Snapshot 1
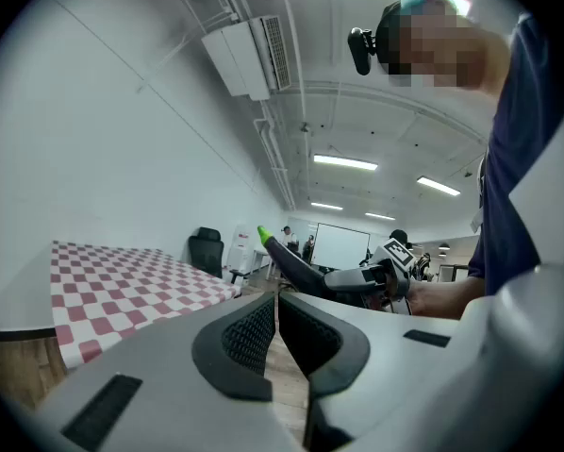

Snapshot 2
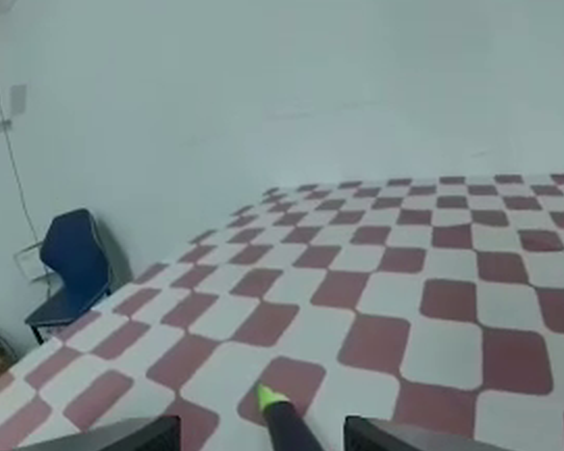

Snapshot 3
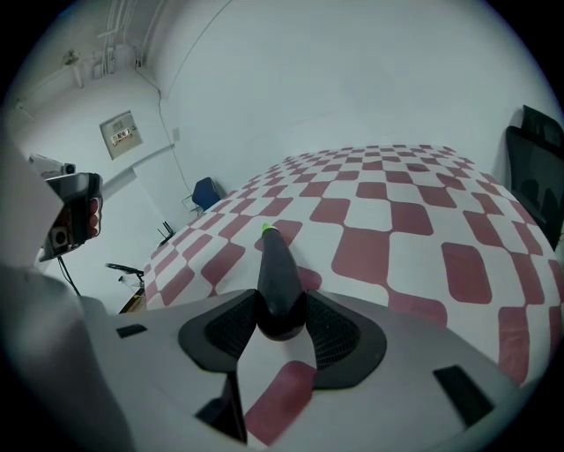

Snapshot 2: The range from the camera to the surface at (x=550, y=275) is thirty-two centimetres.
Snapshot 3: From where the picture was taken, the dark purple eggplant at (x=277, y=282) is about ten centimetres away.
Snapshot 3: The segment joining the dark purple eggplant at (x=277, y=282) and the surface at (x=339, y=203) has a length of twenty centimetres.
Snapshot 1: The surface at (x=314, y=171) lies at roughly four hundred twenty-eight centimetres from the camera.
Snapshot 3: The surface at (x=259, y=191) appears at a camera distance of forty-four centimetres.
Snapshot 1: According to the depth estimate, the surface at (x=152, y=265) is seventy-six centimetres from the camera.
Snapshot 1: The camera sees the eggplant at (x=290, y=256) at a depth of twenty-one centimetres.
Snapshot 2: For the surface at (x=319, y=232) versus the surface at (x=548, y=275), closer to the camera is the surface at (x=548, y=275).
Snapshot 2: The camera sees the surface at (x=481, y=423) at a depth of nineteen centimetres.
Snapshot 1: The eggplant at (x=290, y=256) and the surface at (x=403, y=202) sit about six hundred fifty-two centimetres from each other.
